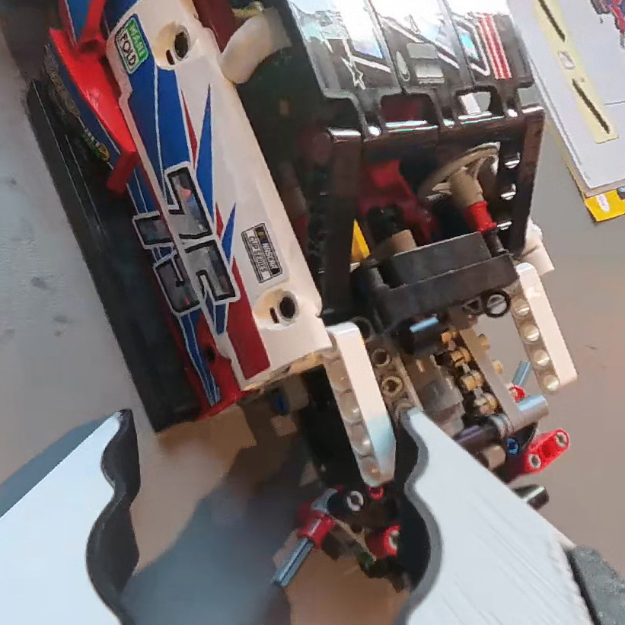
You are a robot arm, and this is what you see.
- How far away does the spot at pixel (x=218, y=505) sit from the point where this was shot?
- Around 160 mm.
- what is distance of the spot at pixel (x=385, y=132) to the camera
- Around 147 mm.
- Guess how far the spot at pixel (x=592, y=50) is from the lens.
- Around 382 mm.
- Quick sanity check: the spot at pixel (x=455, y=271) more than 80 mm out from the camera? Answer yes or no.
- Yes.
- The spot at pixel (x=49, y=592) — depth?
- Around 74 mm.
